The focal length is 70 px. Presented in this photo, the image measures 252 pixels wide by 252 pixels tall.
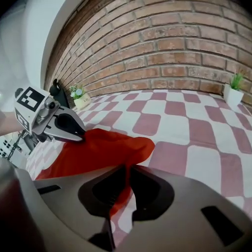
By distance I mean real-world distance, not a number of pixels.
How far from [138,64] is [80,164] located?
1.490 ft

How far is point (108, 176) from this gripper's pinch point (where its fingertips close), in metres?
0.039

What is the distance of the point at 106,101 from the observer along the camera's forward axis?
433 mm

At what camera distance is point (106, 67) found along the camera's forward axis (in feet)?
1.286

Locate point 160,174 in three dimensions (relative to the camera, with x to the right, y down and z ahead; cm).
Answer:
(3.8, 5.4, 6.7)

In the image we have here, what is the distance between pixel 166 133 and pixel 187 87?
0.300m

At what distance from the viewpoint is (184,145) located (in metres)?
0.119

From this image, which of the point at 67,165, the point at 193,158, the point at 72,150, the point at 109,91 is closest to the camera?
the point at 193,158

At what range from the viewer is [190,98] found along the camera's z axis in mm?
219

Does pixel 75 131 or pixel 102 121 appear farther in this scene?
pixel 102 121

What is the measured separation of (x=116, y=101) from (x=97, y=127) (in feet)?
0.611

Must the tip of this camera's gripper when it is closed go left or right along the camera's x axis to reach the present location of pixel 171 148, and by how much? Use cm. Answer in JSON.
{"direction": "right", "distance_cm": 9.1}

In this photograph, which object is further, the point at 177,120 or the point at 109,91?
the point at 109,91

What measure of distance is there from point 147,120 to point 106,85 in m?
0.441

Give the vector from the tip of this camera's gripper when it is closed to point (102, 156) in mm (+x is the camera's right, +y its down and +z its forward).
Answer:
(-45, 5, 36)

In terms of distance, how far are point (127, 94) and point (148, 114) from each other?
23.8 cm

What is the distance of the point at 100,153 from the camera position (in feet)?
0.477

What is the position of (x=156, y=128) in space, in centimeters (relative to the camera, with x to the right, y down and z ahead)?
(7.4, 0.6, 17.3)

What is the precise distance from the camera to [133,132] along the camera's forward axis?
0.187m

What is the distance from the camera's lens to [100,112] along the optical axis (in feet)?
1.103

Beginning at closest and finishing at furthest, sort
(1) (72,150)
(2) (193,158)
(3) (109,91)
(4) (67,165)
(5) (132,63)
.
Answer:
(2) (193,158)
(4) (67,165)
(1) (72,150)
(5) (132,63)
(3) (109,91)

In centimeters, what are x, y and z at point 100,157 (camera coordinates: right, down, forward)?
(-5.3, 6.5, 14.1)

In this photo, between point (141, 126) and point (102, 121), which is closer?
point (141, 126)

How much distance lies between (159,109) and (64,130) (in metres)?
0.273

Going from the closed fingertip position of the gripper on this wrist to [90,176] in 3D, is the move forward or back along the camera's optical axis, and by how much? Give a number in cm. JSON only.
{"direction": "back", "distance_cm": 3.8}

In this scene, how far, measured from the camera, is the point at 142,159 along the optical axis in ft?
0.427

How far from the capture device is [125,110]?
0.278 m
